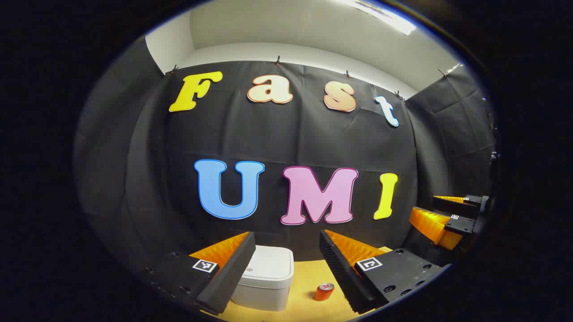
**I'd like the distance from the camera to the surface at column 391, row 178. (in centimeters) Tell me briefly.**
Approximately 64.2 cm.

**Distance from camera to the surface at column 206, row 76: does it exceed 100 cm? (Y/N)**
N

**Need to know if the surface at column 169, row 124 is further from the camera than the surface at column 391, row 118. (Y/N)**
N

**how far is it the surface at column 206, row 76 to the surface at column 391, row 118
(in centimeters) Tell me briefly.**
Looks like 117.3 cm.

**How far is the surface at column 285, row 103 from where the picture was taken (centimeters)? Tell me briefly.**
Close to 64.2 cm.

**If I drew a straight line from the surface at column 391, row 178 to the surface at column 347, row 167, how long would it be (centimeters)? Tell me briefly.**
Looks like 31.1 cm.

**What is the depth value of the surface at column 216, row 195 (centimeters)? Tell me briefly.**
Depth: 57.9 cm.

